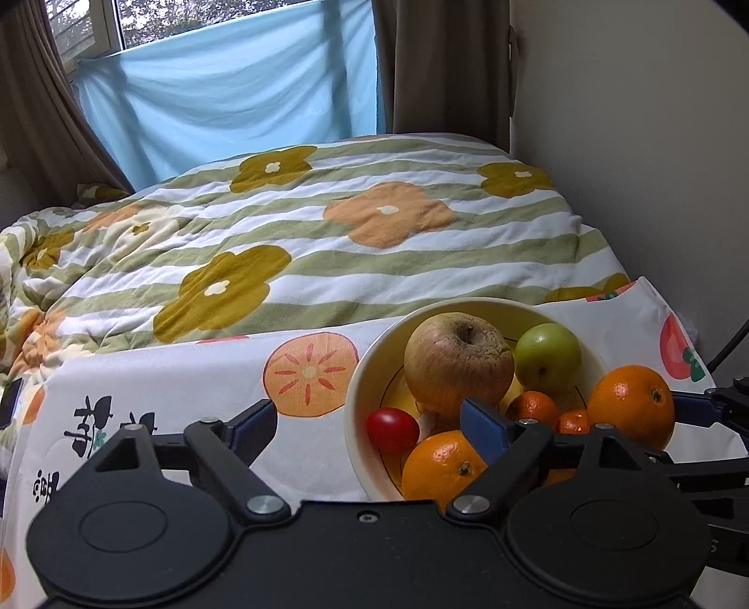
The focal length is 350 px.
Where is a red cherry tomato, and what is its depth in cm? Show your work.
Location: (391, 428)
Edges: (367, 430), (419, 430)
Apparent size = 419 - 367 = 52 px
True size ≈ 3.4 cm
Distance = focal length · true size / apparent size = 350 · 3.4 / 52 = 22.9 cm
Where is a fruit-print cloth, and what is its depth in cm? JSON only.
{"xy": [159, 388], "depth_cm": 28.2}
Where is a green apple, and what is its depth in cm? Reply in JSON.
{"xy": [547, 354], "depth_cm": 21.8}
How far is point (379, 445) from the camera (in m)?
0.22
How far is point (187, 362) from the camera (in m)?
0.30
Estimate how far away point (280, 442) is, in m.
0.24
